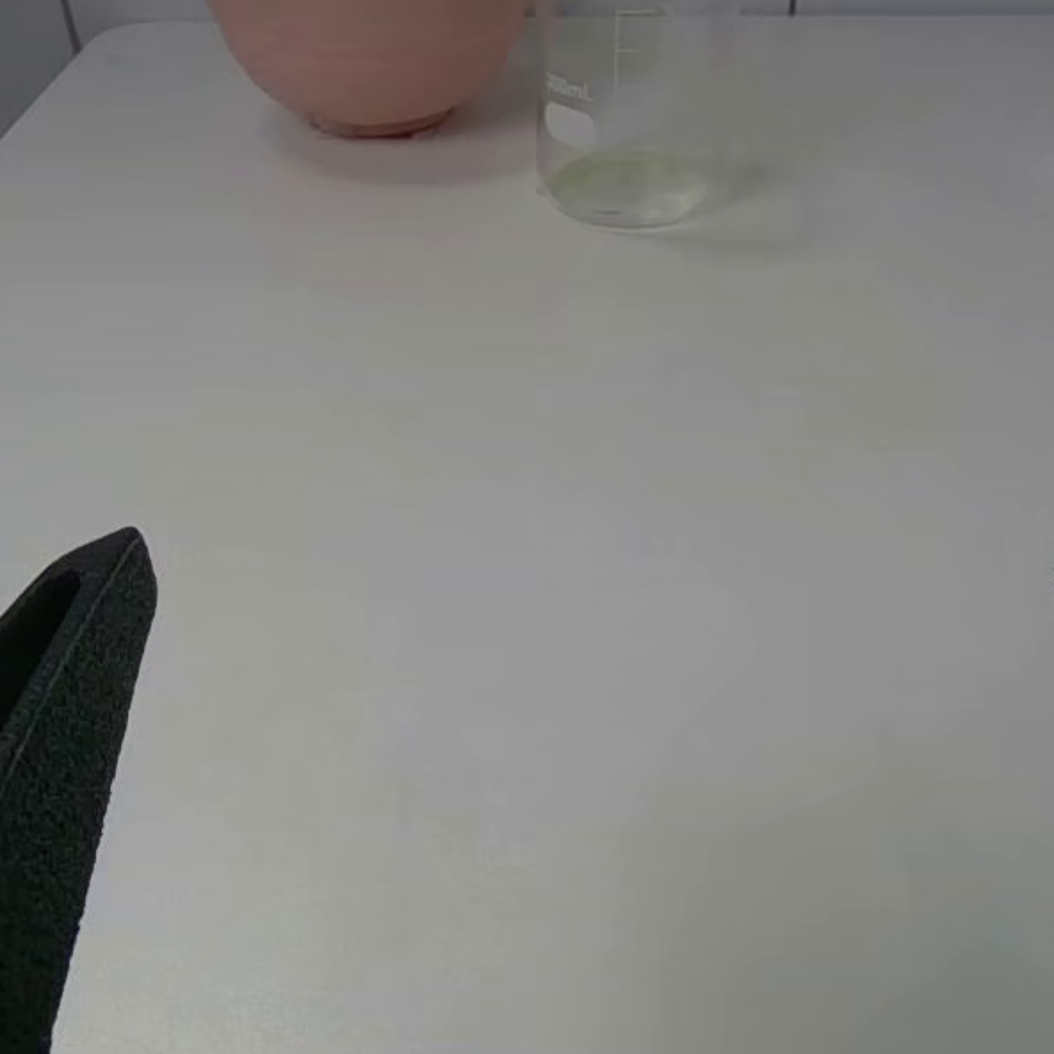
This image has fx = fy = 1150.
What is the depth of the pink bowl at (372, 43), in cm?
48.8
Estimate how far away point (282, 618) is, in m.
0.30
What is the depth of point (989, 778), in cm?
25.7
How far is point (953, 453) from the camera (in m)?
0.34
